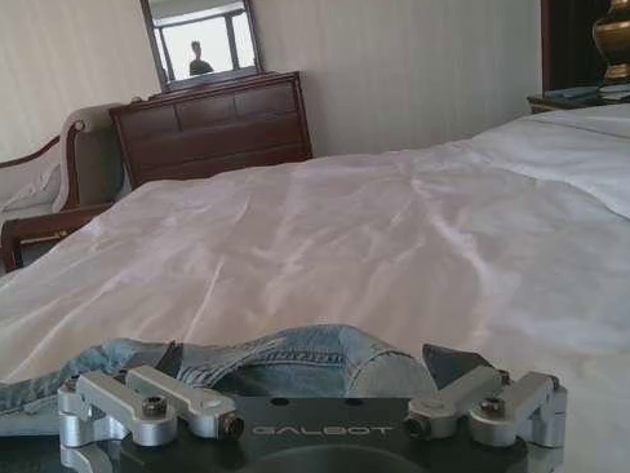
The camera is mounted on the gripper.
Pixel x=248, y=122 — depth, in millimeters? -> 3008 mm
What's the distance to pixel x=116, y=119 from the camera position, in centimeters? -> 298.3 cm
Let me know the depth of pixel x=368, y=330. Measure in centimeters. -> 56.3 cm
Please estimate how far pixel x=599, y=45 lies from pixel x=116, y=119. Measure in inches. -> 99.3 in
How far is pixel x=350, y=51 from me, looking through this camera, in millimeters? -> 3370 mm
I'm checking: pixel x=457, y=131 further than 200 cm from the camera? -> yes
